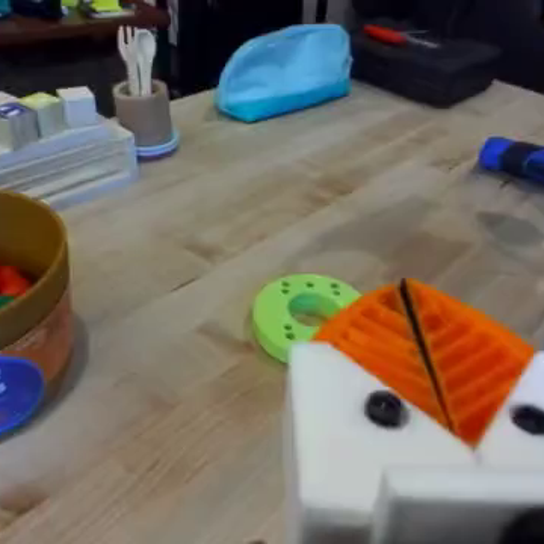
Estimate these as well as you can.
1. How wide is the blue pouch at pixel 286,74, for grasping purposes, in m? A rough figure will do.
Probably around 0.10 m.
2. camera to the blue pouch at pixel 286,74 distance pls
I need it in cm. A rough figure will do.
Depth: 72 cm.
